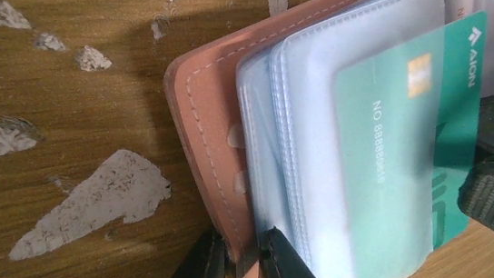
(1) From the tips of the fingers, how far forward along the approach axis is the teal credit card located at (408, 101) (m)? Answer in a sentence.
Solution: The remaining forward travel before the fingers are even with the teal credit card located at (408, 101) is 0.019 metres.
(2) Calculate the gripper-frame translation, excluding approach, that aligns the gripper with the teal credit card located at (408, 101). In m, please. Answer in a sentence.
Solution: Depth aside, aligning with the teal credit card located at (408, 101) needs a move of 0.045 metres right and 0.036 metres up.
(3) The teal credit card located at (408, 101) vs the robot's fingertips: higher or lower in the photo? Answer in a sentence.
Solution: The teal credit card located at (408, 101) is higher in the photo.
